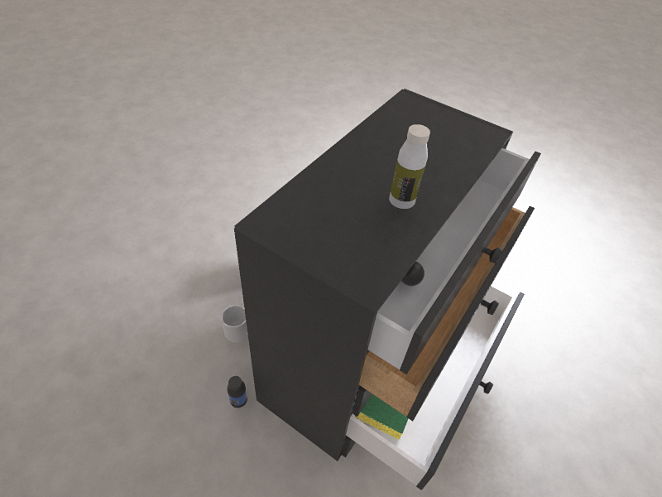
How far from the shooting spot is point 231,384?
3.418ft

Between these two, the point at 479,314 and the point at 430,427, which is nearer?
the point at 430,427

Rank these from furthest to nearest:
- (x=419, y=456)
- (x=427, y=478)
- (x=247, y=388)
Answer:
(x=247, y=388)
(x=419, y=456)
(x=427, y=478)

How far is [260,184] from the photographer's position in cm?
164.9

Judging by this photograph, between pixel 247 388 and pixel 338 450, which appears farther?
pixel 247 388

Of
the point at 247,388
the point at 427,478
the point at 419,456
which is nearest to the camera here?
the point at 427,478

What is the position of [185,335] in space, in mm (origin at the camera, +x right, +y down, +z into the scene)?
(-390, 234, 1225)

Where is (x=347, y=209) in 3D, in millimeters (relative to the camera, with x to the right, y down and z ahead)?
(25, -61, 710)

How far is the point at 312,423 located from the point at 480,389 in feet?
1.539

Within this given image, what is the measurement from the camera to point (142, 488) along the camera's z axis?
97.7cm

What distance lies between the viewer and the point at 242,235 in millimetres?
664

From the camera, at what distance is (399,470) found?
90.2 centimetres

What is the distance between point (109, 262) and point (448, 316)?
1020 mm

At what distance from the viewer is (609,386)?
3.973 feet

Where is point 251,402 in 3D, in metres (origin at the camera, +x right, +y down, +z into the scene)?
(-0.193, 0.377, 1.116)

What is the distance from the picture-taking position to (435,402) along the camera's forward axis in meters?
1.011

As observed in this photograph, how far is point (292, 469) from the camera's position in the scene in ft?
3.355

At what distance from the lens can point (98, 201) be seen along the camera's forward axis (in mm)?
1536

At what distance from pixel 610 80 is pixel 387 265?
237.8 centimetres

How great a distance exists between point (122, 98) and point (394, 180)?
168.5 centimetres

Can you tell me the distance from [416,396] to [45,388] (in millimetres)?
929

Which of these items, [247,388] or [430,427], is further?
[247,388]

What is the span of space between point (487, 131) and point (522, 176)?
0.124m
